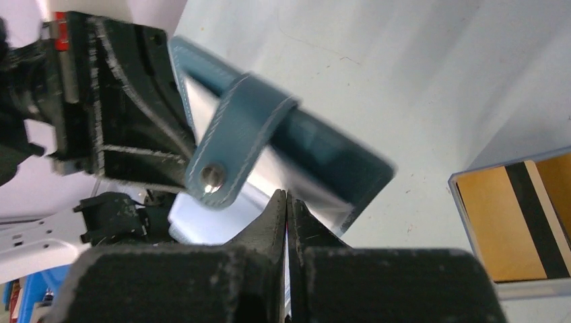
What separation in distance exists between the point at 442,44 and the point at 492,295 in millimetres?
324

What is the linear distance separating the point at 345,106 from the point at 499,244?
0.677 ft

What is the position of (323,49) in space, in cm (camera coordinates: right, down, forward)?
(4.6, -14.7, 37.3)

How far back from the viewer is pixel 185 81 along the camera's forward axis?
0.449 ft

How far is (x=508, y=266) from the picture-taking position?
22.3cm

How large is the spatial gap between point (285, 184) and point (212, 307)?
0.344 feet

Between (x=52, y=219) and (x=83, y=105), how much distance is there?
0.288m

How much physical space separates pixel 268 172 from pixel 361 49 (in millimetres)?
267

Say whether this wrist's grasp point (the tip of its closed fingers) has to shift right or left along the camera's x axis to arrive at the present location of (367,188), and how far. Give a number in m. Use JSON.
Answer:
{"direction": "right", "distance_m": 0.032}

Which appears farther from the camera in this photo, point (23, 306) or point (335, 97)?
point (23, 306)

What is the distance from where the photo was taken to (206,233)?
0.609 ft

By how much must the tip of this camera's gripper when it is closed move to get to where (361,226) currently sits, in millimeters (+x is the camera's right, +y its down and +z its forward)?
(84, 55, 179)

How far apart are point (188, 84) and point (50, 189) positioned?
72.3 centimetres

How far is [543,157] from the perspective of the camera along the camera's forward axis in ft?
0.790

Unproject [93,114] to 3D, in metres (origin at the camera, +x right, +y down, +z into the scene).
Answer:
(-0.120, -0.030, 0.178)

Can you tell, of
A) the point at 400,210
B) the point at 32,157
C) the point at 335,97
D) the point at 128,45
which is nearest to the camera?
the point at 128,45

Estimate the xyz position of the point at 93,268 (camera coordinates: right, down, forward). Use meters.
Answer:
(-0.022, 0.012, 0.033)

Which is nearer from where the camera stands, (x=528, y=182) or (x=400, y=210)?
(x=528, y=182)

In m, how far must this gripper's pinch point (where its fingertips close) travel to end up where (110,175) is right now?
0.123

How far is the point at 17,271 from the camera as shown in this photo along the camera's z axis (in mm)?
338

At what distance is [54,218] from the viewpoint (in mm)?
377

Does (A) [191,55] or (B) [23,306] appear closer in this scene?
(A) [191,55]

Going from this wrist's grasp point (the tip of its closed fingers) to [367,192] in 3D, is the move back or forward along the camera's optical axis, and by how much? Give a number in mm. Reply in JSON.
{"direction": "back", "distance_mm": 35}

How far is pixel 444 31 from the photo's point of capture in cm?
29.3

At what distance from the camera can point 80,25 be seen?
16.3 cm

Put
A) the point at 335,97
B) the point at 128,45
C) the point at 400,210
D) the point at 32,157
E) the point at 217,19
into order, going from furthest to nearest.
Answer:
the point at 32,157 → the point at 217,19 → the point at 335,97 → the point at 400,210 → the point at 128,45

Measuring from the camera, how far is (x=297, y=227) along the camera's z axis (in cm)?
9.4
